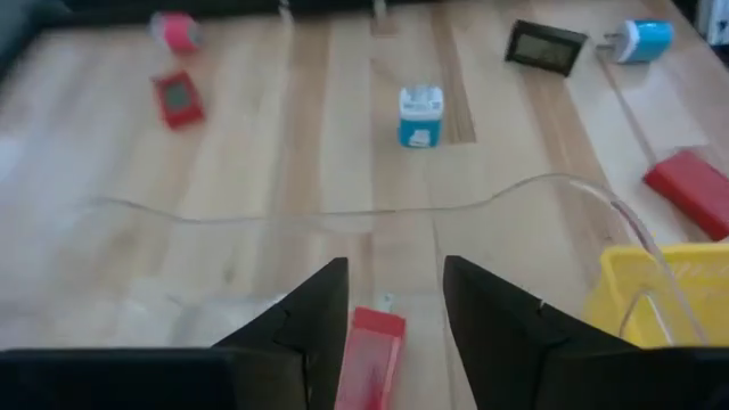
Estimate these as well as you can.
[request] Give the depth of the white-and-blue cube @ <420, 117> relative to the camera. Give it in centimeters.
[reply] Somewhere near 28.7cm.
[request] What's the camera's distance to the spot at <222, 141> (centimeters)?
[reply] About 33.7cm from the camera.
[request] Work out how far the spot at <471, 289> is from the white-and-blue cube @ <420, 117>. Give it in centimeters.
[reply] It comes to 22.1cm.
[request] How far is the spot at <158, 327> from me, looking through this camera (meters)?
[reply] Its depth is about 0.244m.
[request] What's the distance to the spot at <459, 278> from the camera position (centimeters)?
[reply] I'd say 9.1cm.
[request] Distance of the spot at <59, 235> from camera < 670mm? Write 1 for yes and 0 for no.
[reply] 1
